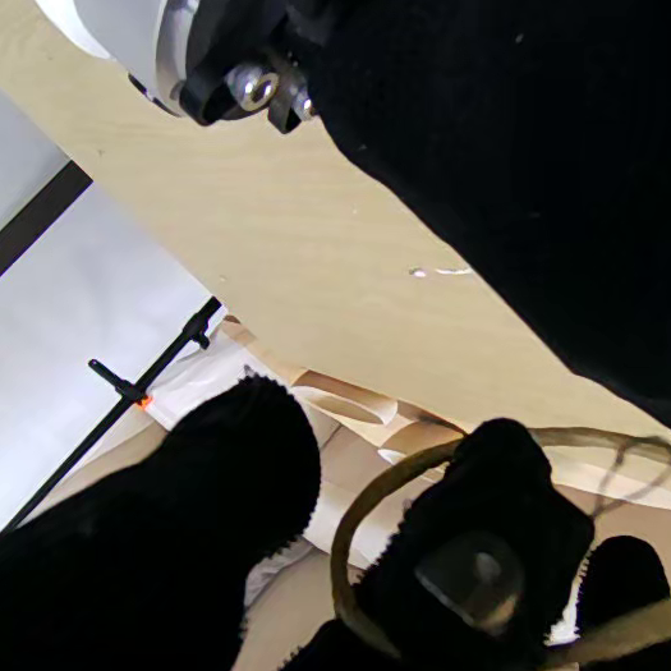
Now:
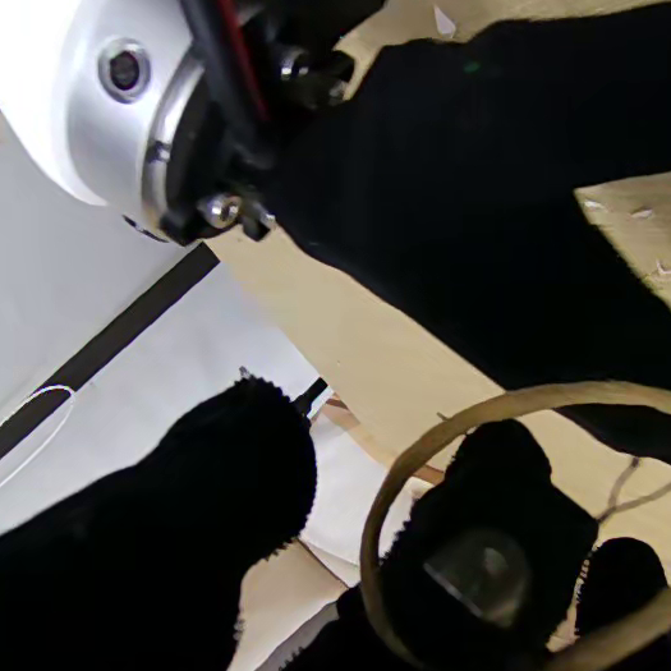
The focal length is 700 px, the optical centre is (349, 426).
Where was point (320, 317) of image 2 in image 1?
[187, 232]
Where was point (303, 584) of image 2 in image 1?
hidden
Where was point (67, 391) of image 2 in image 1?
out of view
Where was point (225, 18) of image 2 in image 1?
out of view
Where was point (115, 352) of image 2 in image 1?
out of view
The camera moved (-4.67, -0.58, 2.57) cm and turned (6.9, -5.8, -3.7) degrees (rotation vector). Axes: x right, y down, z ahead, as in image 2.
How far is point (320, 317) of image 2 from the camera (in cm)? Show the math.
Match in image 1: (187, 232)
Lens distortion: small
Corrected for the turn = (187, 232) rotated by (-6.9, 5.8, 3.7) degrees = (273, 315)
Shift in x = 273 − 320 = -47 px
Pixels from centre = 273 − 349 = -76 px
Depth = (focal length × move right − pixels from centre × move ahead) / shift = (700 × (-4.67) − (-76) × 2.57) / (-47) = (-3269 − (-195.32)) / (-47) = -3073.68 / (-47) = 65.4 cm
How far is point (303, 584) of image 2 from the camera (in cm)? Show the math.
Match in image 1: hidden, so can't triangulate
Estimated depth ≈ 88.5 cm
